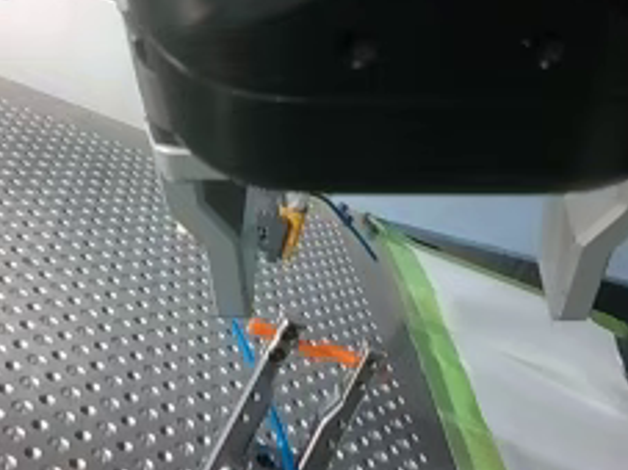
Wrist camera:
- camera-nearest of point x=482, y=446 and point x=17, y=427: point x=17, y=427
- point x=419, y=252 camera distance: 34.8 inches
- point x=499, y=217 z distance from camera: 40.5 inches
- point x=344, y=311 depth (from camera): 25.9 inches
- point x=181, y=286 range from camera: 22.7 inches
